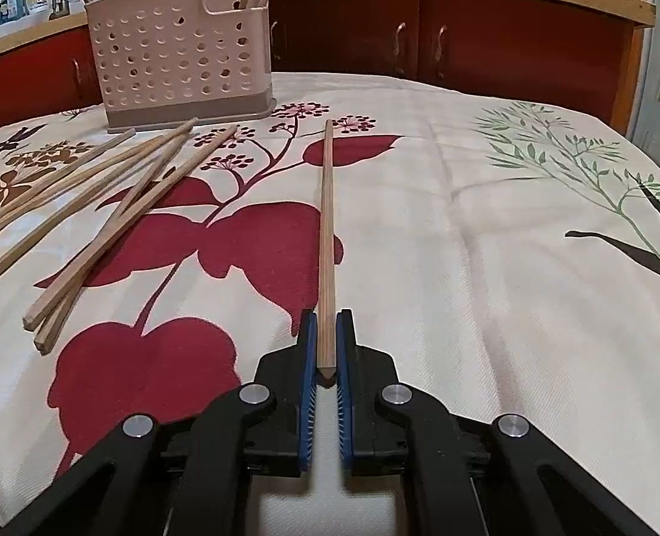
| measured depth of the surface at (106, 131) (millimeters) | 339 |
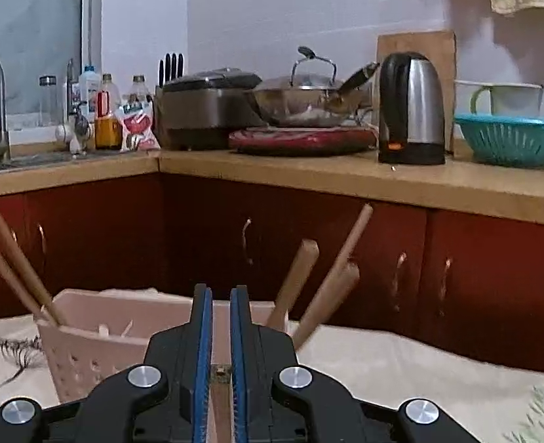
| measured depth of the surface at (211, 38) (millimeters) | 1594 |
